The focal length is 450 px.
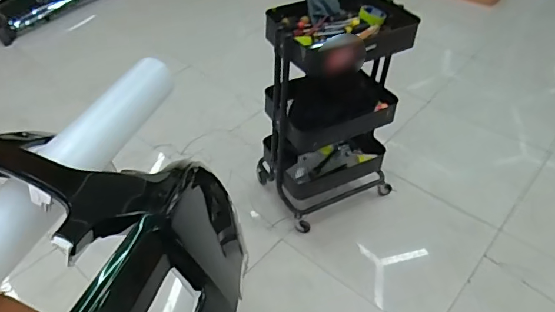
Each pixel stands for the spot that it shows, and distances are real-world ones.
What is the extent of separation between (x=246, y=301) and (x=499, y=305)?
85.4 cm

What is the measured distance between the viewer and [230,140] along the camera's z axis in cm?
214.5

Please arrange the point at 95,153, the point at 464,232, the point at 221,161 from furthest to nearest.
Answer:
the point at 221,161
the point at 464,232
the point at 95,153

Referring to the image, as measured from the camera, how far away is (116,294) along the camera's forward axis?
472 mm

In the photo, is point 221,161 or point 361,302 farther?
point 221,161

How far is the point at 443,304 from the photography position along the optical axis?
59.31 inches

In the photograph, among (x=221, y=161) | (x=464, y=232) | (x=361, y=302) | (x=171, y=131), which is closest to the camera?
(x=361, y=302)

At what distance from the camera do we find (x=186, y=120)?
225.7cm

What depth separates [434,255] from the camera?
1.76 m

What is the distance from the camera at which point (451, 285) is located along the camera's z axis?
5.204 feet

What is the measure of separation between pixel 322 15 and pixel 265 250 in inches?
34.32

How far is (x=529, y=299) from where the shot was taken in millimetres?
1607

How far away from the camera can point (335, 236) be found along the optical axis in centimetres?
176.8

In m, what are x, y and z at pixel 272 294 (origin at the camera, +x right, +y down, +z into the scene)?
(-0.020, 0.482, 1.584)

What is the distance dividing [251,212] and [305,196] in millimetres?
237

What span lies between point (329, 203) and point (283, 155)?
27.2 cm

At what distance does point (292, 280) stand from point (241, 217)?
34.3 centimetres

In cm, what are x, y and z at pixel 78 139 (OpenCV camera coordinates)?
(-29.2, -2.4, 64.8)

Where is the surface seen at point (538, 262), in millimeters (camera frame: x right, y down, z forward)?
(919, 376, 1650)

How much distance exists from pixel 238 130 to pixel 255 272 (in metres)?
0.77

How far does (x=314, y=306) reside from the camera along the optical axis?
5.082ft

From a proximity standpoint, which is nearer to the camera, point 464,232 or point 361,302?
point 361,302
